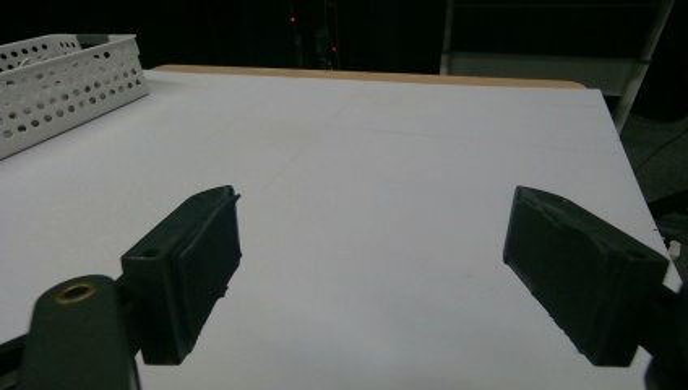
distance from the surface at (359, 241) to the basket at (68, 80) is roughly 0.437 m
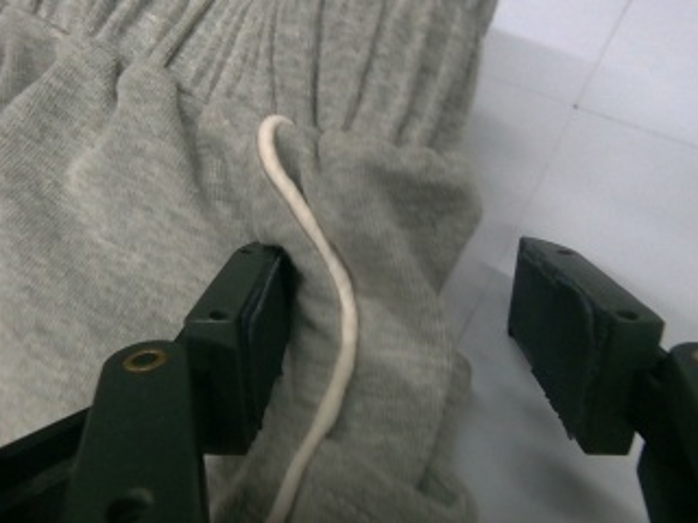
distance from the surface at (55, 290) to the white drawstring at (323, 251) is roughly 0.062 m
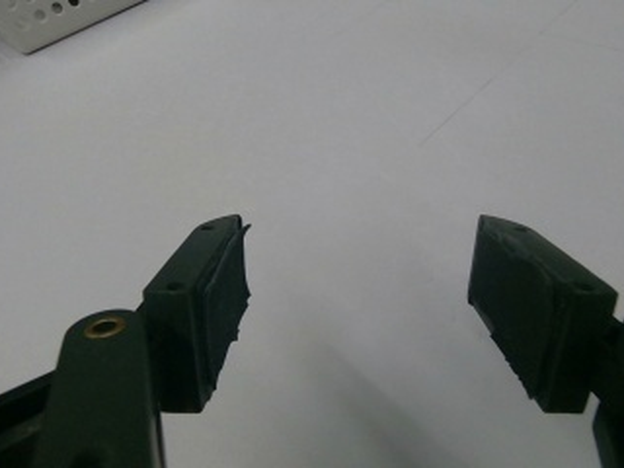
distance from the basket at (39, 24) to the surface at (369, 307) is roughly 0.366 m
